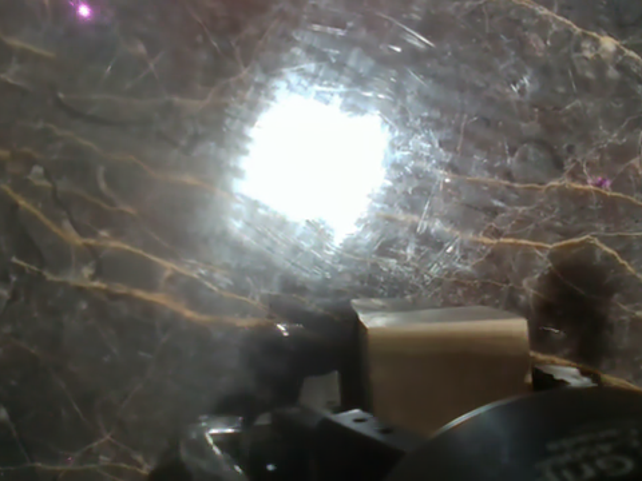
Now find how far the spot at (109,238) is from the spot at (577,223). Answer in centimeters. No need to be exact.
Approximately 18 centimeters

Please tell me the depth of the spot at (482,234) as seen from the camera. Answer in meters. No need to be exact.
Approximately 0.23 meters

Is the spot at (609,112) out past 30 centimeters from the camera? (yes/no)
No

